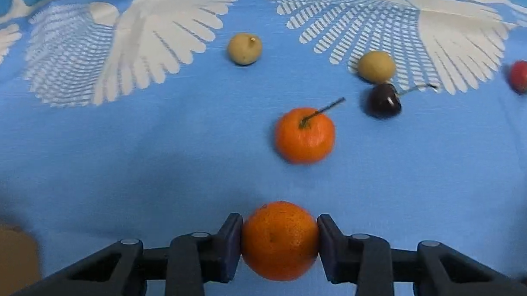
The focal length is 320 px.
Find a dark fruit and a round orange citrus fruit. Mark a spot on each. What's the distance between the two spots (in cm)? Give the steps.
Dark fruit: pixel (384, 102), depth ≈ 22.2 cm
Round orange citrus fruit: pixel (281, 234), depth ≈ 12.3 cm
Difference in the image plane ≈ 9.9 cm
Depth difference = 22.2 − 12.3 = 9.9 cm
Total distance = √(difference in the image plane² + depth difference²) = √(9.9² + 9.9²) = 14.0 cm
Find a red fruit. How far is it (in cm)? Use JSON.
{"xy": [524, 80], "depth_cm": 23.8}
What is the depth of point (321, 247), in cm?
12.4
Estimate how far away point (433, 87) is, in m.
0.247
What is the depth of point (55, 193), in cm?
20.4
